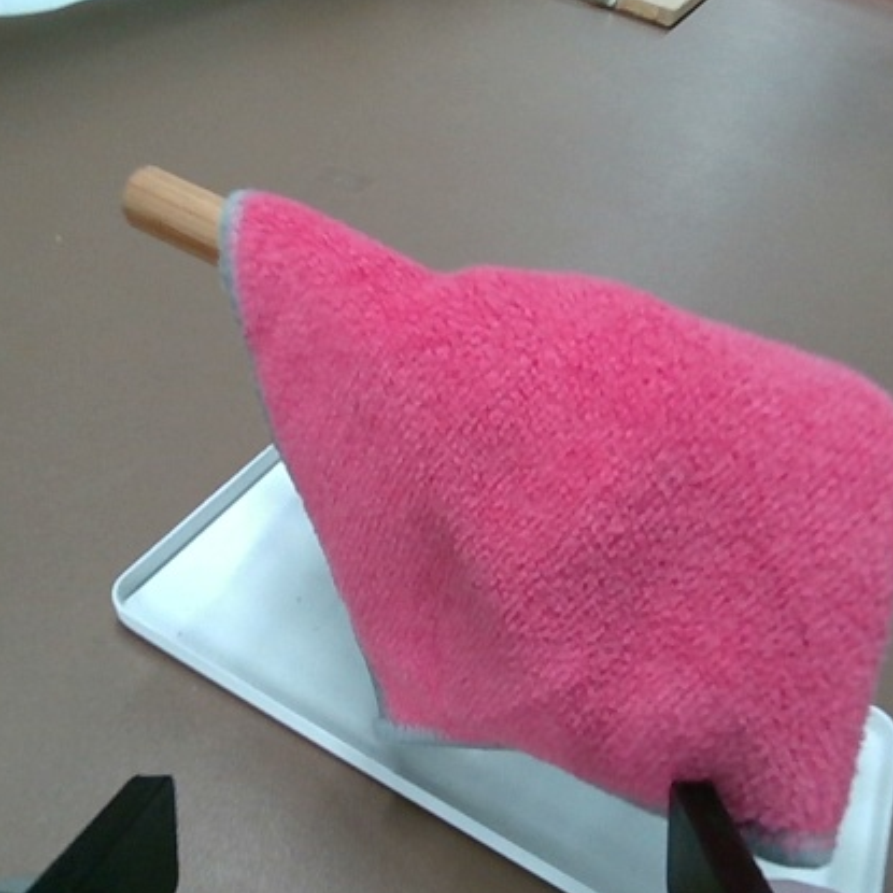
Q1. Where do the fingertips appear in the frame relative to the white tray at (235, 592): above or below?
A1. The fingertips appear below the white tray at (235, 592) in the frame.

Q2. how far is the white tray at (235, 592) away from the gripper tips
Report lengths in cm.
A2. I'd put it at 13.1 cm.

